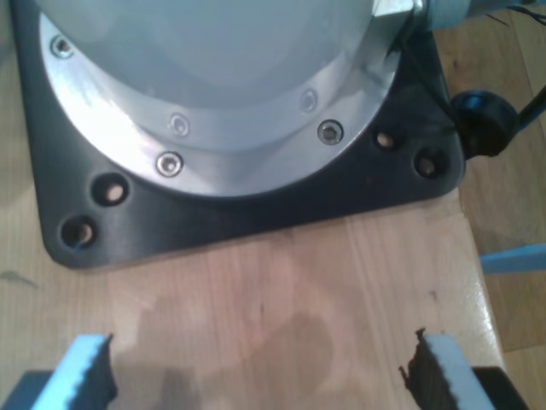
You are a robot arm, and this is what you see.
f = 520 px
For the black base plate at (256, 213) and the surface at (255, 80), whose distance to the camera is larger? I'd go with the black base plate at (256, 213).
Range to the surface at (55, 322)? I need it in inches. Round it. Close to 7 in.
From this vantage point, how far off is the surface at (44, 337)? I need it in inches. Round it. Close to 7 in.
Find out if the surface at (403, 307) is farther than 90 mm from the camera Yes
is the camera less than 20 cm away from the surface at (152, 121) Yes
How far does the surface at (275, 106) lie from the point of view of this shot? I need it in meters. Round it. That's 0.11 m.
